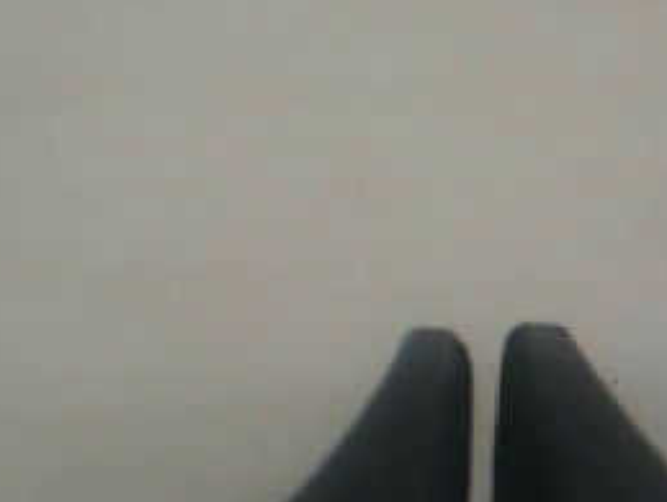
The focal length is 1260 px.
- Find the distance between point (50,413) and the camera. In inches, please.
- around 15.1 inches
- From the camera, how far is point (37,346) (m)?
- around 0.404 meters
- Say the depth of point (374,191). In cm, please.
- around 47.1 centimeters
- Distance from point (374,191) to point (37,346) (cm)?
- around 13.3 centimeters
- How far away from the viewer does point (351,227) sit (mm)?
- around 452 millimeters
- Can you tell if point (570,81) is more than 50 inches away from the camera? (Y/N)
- N
